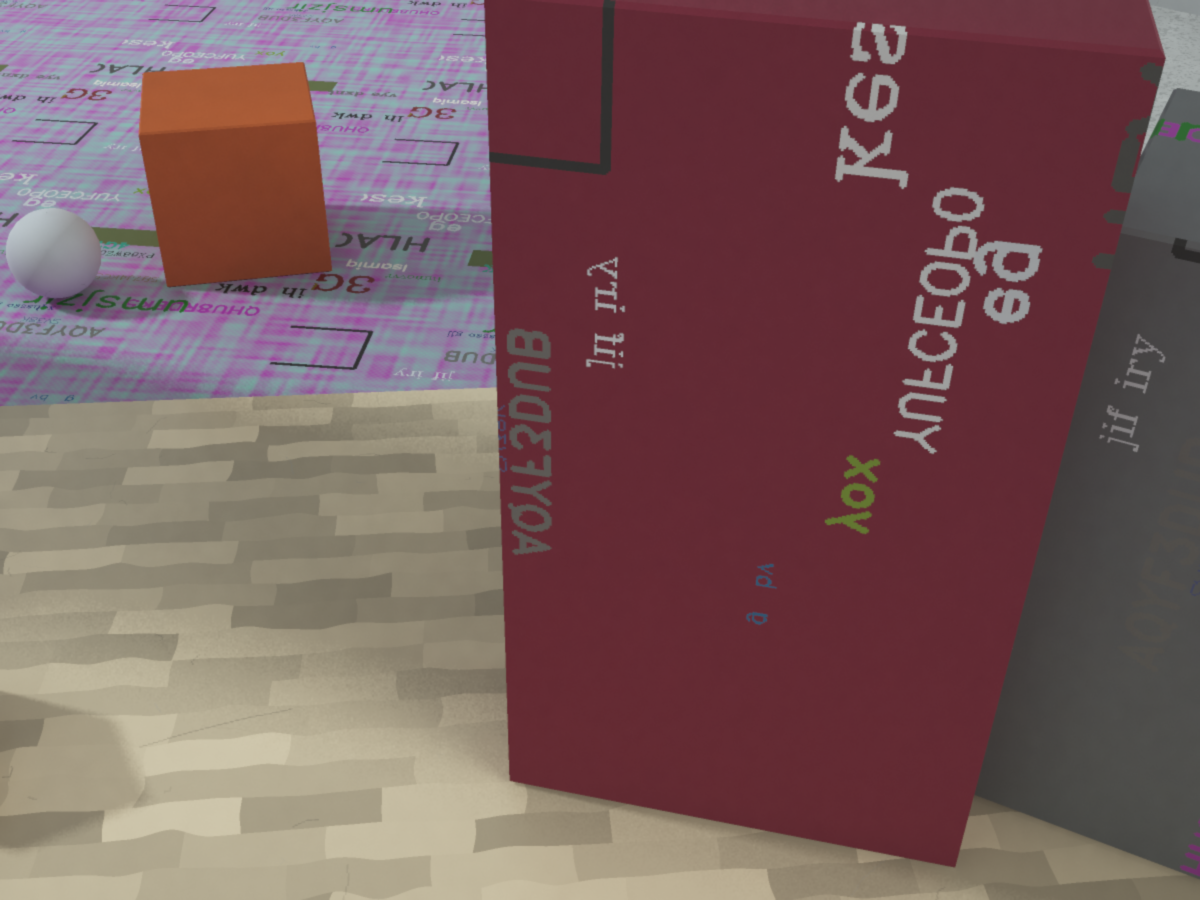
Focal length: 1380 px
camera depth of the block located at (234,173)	443 mm
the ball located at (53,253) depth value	435 mm
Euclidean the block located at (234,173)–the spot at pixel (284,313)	47 mm
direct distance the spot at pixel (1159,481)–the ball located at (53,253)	343 mm
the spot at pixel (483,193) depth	525 mm
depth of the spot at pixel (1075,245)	193 mm
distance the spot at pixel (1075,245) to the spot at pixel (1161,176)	45 mm
